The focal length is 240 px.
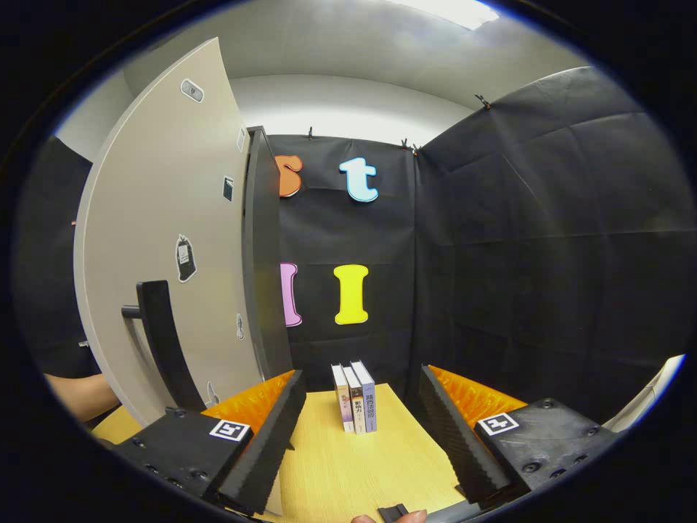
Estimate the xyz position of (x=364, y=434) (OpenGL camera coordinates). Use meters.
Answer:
(0.019, -0.282, -0.249)

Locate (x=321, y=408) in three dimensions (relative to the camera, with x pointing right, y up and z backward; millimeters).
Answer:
(-49, -289, -329)

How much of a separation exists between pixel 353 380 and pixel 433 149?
0.569 metres

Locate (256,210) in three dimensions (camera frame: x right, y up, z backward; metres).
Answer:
(-0.088, 0.056, -0.206)

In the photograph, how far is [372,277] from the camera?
529 mm

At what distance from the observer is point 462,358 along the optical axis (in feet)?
1.221

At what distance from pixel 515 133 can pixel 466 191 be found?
0.166 meters

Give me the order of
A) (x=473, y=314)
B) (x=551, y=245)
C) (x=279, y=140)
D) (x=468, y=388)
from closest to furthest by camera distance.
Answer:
1. (x=468, y=388)
2. (x=551, y=245)
3. (x=473, y=314)
4. (x=279, y=140)

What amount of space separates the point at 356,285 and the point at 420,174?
364 millimetres

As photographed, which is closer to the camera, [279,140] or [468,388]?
[468,388]

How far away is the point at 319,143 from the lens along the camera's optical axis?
1.727 feet

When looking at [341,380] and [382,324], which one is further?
[382,324]

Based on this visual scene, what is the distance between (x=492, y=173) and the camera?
0.311 metres

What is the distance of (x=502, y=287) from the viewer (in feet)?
0.994

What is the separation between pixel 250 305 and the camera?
7.36 inches

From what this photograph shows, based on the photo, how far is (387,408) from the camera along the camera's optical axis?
0.309 metres

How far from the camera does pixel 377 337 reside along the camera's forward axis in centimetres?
52.4

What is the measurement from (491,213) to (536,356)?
0.266 metres

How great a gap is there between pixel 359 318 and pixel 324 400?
0.738ft

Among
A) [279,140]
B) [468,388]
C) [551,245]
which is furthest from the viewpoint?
[279,140]

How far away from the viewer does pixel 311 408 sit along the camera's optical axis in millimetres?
330

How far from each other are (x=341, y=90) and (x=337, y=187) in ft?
2.169

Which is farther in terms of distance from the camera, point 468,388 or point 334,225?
point 334,225
